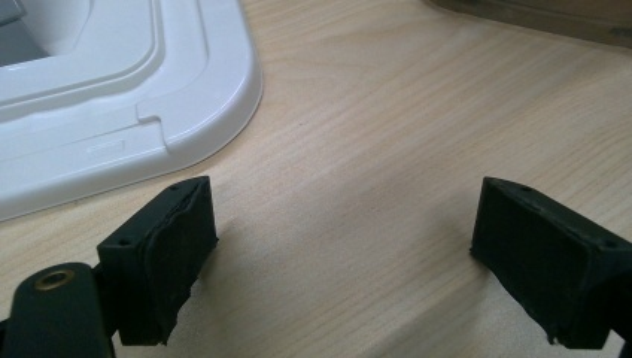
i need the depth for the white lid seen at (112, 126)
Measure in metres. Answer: 0.112 metres
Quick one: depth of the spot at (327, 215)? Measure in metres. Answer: 0.108 metres
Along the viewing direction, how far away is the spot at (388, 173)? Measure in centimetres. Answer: 11.5 centimetres
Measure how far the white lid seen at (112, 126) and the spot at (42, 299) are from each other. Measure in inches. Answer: 3.0 inches
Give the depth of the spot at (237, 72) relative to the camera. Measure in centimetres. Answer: 12.0 centimetres
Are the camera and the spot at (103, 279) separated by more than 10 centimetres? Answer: no
